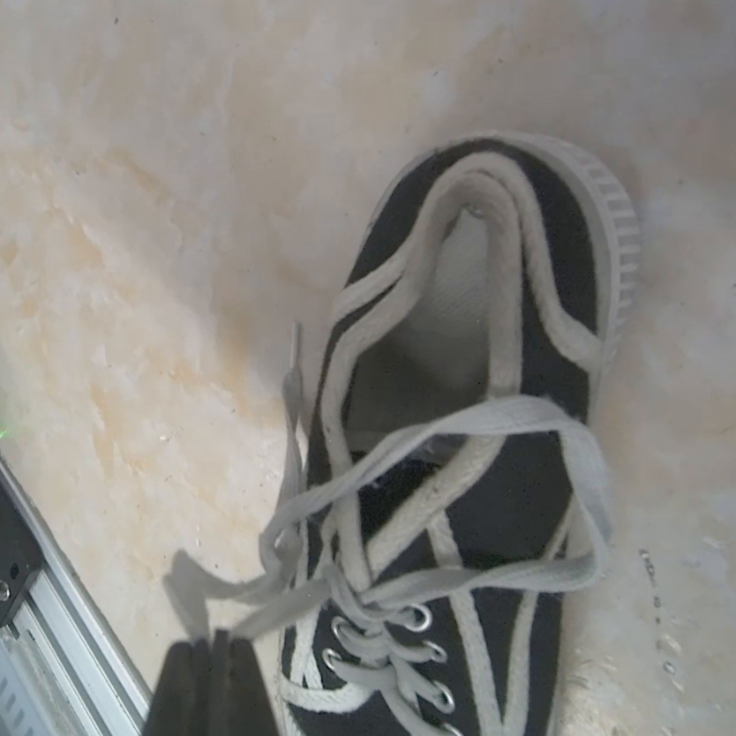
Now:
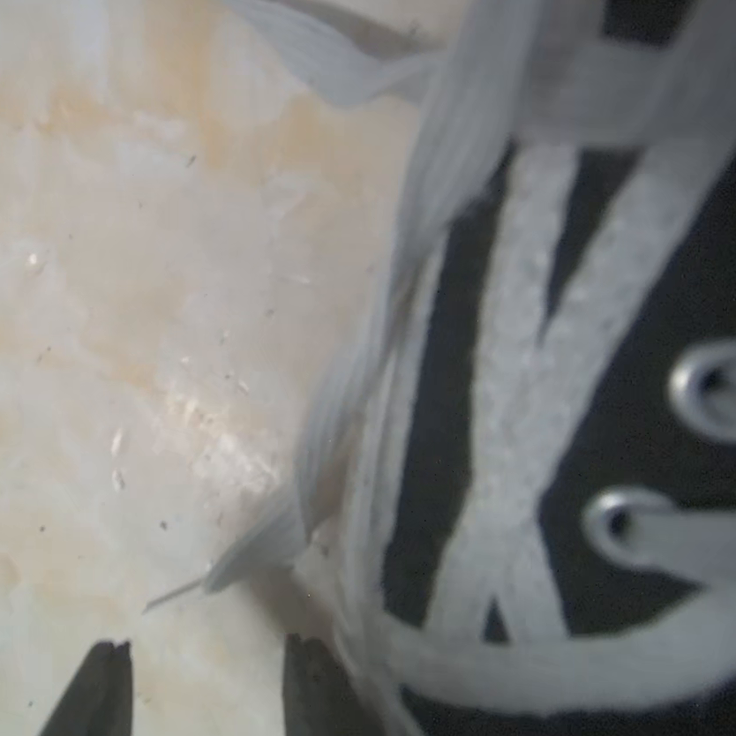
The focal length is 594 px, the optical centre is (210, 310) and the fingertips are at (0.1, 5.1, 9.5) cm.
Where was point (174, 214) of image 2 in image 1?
[224, 432]
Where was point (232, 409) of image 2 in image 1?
[246, 521]
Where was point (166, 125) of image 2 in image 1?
[223, 392]
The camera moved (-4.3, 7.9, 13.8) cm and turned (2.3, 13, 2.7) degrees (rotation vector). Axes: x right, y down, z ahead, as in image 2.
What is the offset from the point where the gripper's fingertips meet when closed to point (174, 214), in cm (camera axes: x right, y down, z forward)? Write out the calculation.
Match in image 1: (224, 432)
Lens distortion: small, but non-square pixels can throw off triangulation
Depth by eye ≈ 11.7 cm
Right of the camera = (x - centre x) * depth / focal length = (174 - 210) * 11.7 / 594 = -0.7 cm
Down from the camera = (y - centre y) * depth / focal length = (214 - 310) * 11.7 / 594 = -1.9 cm
Offset = (right, down, depth) - fingertips = (-0.7, -1.9, 11.7) - (0.1, 5.1, 9.5) = (-0.8, -7.0, 2.2) cm
Would closing now pinch that exact spot? no
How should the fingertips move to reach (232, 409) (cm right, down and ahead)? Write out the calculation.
Match in image 1: (246, 521)
Lens distortion: small, but non-square pixels can throw off triangulation
Depth by eye ≈ 11.4 cm
Right of the camera = (x - centre x) * depth / focal length = (232 - 210) * 11.4 / 594 = 0.4 cm
Down from the camera = (y - centre y) * depth / focal length = (409 - 310) * 11.4 / 594 = 1.9 cm
Offset = (right, down, depth) - fingertips = (0.4, 1.9, 11.4) - (0.1, 5.1, 9.5) = (0.3, -3.2, 1.9) cm
Would closing now pinch that exact spot? no
